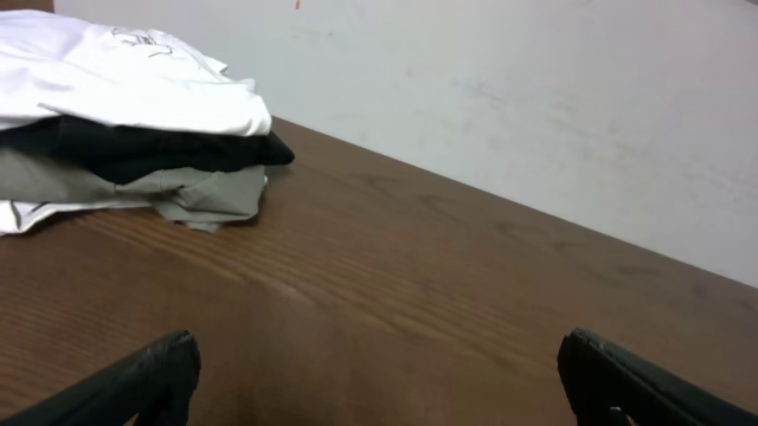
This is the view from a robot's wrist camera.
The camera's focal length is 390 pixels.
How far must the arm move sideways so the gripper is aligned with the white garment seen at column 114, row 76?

Looks like 20.7cm left.

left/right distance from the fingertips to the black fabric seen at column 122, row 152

From here, 19.1cm left.

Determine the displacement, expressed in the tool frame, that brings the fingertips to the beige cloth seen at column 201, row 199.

Move 15.1cm left, 5.8cm down and 22.3cm forward.

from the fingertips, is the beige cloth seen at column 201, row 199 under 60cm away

yes

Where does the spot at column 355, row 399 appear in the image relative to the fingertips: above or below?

In the image, the spot at column 355, row 399 is below the fingertips.

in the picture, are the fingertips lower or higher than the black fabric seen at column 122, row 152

In the picture, the fingertips appear lower than the black fabric seen at column 122, row 152.

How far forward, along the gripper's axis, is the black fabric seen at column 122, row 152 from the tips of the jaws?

Around 20.1cm to go.

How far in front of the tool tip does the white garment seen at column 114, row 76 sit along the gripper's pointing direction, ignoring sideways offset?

About 24.0cm, forward only.

